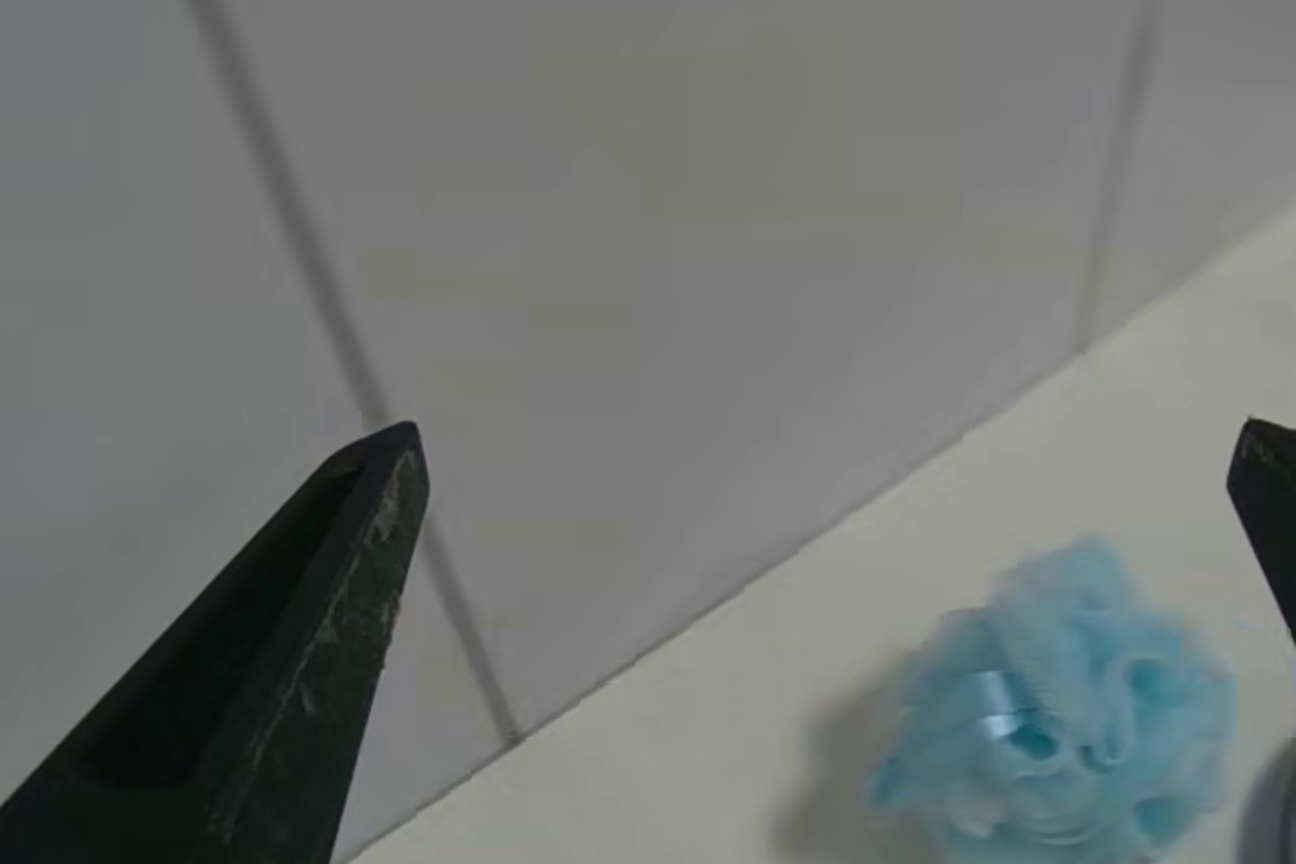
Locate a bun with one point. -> I don't see the bun anywhere in the frame.
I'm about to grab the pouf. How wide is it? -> About 0.127 metres
